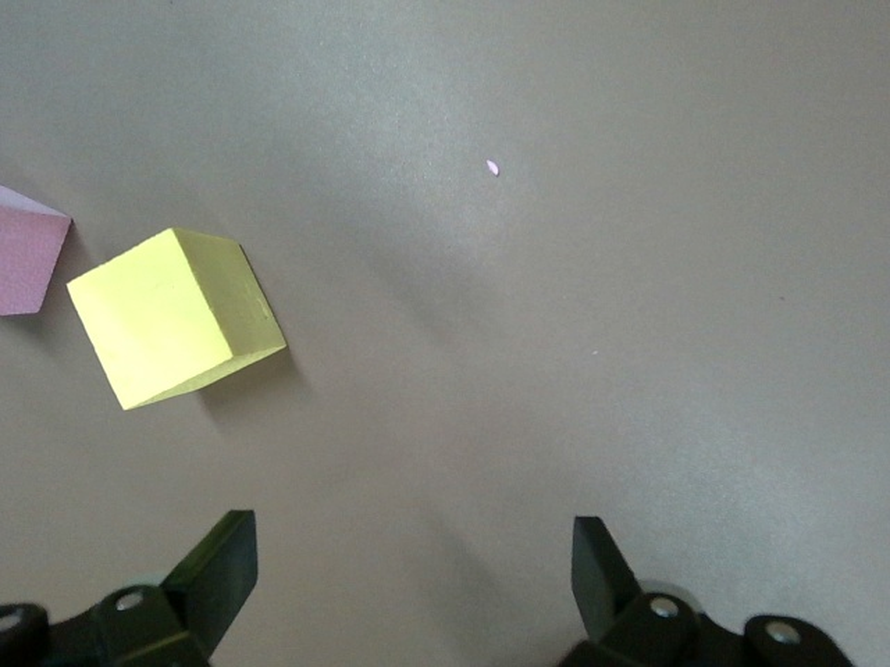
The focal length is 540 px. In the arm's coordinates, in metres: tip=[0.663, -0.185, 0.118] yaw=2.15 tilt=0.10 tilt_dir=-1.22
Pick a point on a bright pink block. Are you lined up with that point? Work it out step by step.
Bright pink block: pixel (32, 228)
Going straight down, the gripper lands at: (452, 440)
Error right in the picture ≈ -0.215 m
Error up in the picture ≈ 0.117 m
Picture right, in the arm's axes = (cos(yaw), sin(yaw)) = (cos(2.15), sin(2.15)) = (-0.547, 0.837)
Picture up, in the arm's axes = (-sin(yaw), cos(yaw)) = (-0.837, -0.547)
Move = error right × picture right + error up × picture up = -0.215 × (-0.547, 0.837) + 0.117 × (-0.837, -0.547) = (0.020, -0.244) m
New position = tip + move = (0.663, -0.185) + (0.020, -0.244) = (0.683, -0.429) m
Distance to move = √(0.020² + (-0.244)²) = 0.245 m
Lined up (within 0.02 m)? 0.245 ≥ 0.02, so no
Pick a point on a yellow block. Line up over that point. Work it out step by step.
Yellow block: pixel (174, 313)
Going straight down, the gripper lands at: (452, 440)
Error right in the picture ≈ -0.115 m
Error up in the picture ≈ 0.072 m
Picture right, in the arm's axes = (cos(yaw), sin(yaw)) = (cos(2.15), sin(2.15)) = (-0.547, 0.837)
Picture up, in the arm's axes = (-sin(yaw), cos(yaw)) = (-0.837, -0.547)
Move = error right × picture right + error up × picture up = -0.115 × (-0.547, 0.837) + 0.072 × (-0.837, -0.547) = (0.003, -0.136) m
New position = tip + move = (0.663, -0.185) + (0.003, -0.136) = (0.666, -0.321) m
Distance to move = √(0.003² + (-0.136)²) = 0.136 m
Lined up before moving (within 0.02 m)? 0.136 ≥ 0.02, so no
